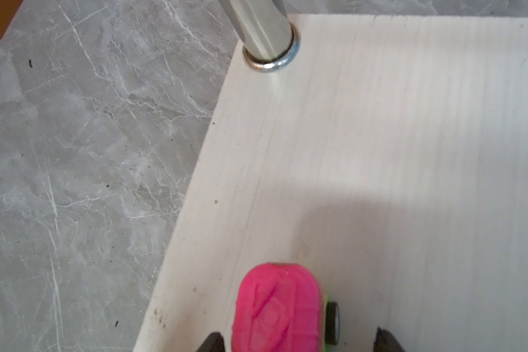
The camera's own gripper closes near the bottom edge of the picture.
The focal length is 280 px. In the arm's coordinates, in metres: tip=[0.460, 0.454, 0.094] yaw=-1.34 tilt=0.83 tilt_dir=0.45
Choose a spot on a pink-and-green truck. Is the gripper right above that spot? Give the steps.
Pink-and-green truck: at (275, 330)
Going straight down, the gripper lands at: (301, 348)
Gap right in the image: about -0.001 m
Gap up in the image: about 0.008 m
Image right, in the arm's axes = (cos(yaw), sin(yaw)) = (cos(-1.34), sin(-1.34)) = (0.229, -0.973)
Image up, in the arm's axes = (-sin(yaw), cos(yaw)) = (0.973, 0.229)
Move = gap right * image right + gap up * image up = -0.001 * (0.229, -0.973) + 0.008 * (0.973, 0.229) = (0.008, 0.003) m
Goal = tip + move = (0.460, 0.454) + (0.008, 0.003) = (0.468, 0.457) m
Length of the move = sqrt(0.008^2 + 0.003^2) = 0.009 m
Lined up (within 0.02 m)? 0.009 < 0.02, so yes
